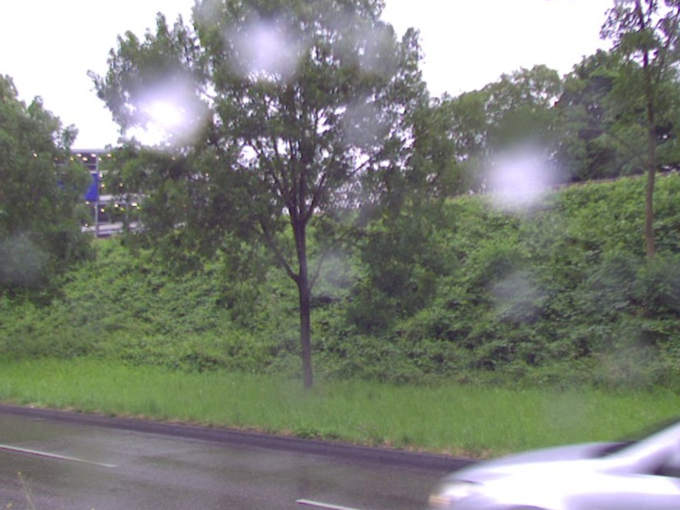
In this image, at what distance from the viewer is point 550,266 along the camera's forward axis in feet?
72.8

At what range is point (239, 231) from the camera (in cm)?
1868

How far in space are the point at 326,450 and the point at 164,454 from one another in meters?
4.17

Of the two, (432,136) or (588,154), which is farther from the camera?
(588,154)

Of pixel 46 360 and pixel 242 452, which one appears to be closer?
pixel 242 452

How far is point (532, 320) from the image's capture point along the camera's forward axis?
20407mm

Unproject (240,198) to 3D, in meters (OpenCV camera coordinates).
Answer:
(-1.75, -0.96, 14.31)

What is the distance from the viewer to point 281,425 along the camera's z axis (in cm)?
1270

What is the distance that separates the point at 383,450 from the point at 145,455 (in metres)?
5.52

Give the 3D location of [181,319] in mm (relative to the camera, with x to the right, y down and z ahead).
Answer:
(-5882, 2339, 29913)

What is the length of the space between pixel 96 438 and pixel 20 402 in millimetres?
2918

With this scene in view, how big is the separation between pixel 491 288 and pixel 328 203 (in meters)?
6.17

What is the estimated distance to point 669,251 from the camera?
20.8 meters

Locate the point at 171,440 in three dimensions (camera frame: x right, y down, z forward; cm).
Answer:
(-282, 301, 1331)

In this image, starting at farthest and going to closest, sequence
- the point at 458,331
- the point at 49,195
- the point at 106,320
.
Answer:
the point at 106,320, the point at 49,195, the point at 458,331

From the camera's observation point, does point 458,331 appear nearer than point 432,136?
No

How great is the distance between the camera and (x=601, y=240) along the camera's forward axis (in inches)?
898

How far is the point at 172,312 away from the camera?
30.2 m

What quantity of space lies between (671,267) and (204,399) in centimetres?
1078

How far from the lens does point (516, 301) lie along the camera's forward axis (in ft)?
68.4

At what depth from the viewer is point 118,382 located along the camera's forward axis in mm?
20132

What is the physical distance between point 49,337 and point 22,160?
9.32m

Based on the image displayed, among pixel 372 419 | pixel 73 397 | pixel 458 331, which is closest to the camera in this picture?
pixel 372 419
